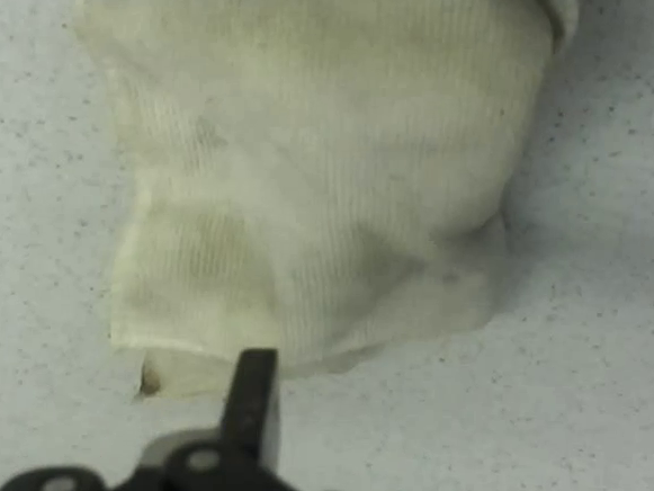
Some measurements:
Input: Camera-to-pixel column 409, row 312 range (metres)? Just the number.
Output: 0.269
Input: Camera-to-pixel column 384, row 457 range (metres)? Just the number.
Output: 0.363
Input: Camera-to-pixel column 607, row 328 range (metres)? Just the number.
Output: 0.308
